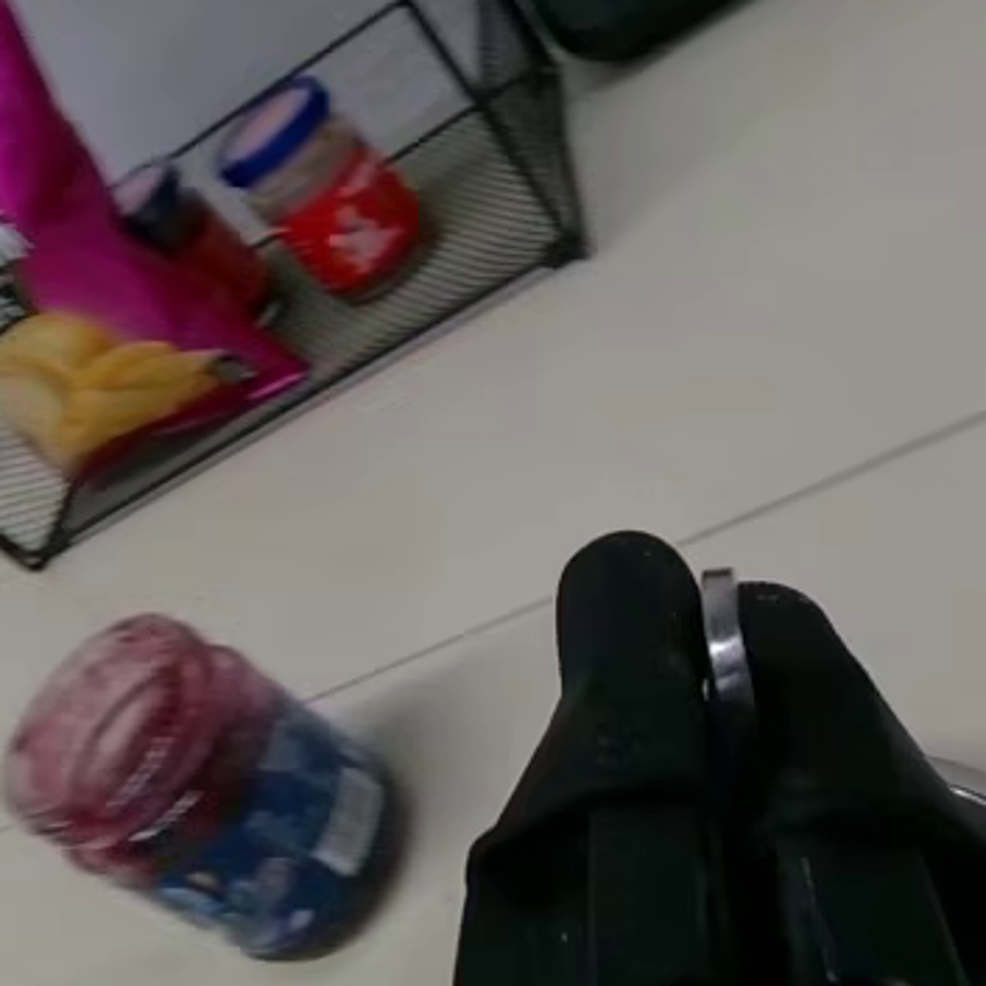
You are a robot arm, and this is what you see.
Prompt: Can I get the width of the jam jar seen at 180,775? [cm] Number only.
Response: 5.5

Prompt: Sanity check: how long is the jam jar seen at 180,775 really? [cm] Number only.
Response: 9.3

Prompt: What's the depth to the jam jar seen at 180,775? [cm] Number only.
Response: 23.4

